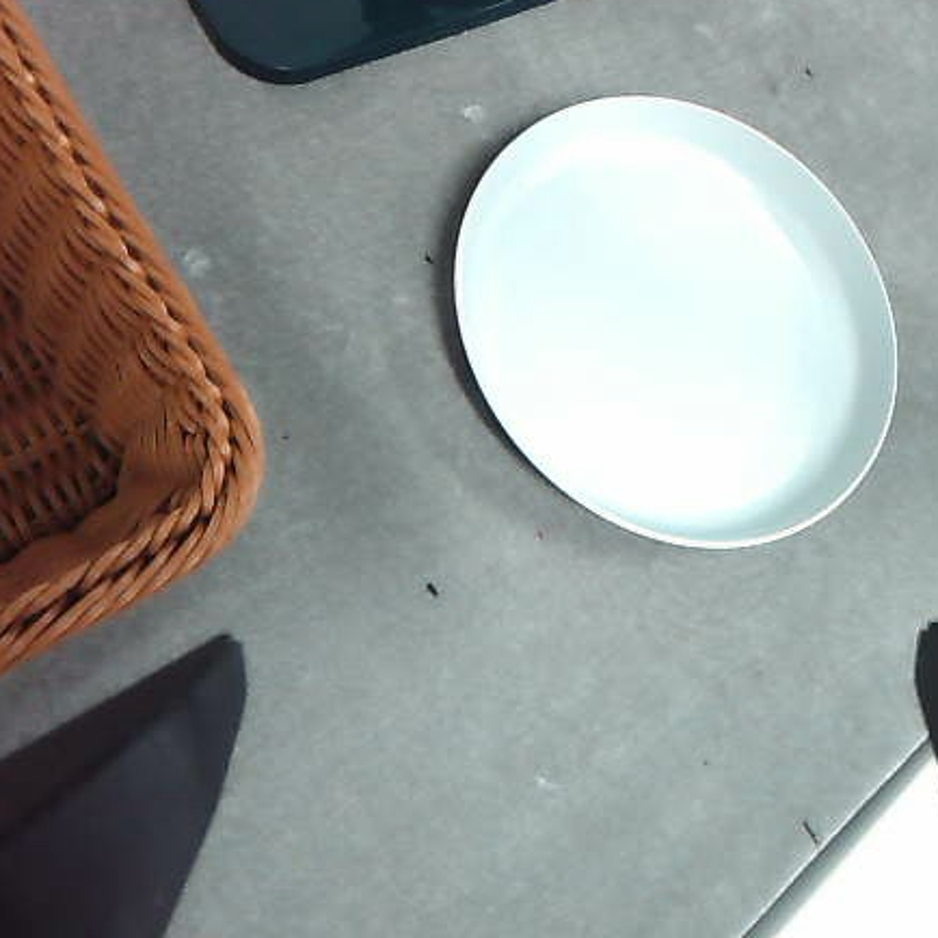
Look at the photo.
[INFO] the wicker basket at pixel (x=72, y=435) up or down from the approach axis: Down
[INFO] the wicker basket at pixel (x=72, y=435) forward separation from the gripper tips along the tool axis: 0.174 m
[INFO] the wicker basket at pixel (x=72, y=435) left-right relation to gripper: Left
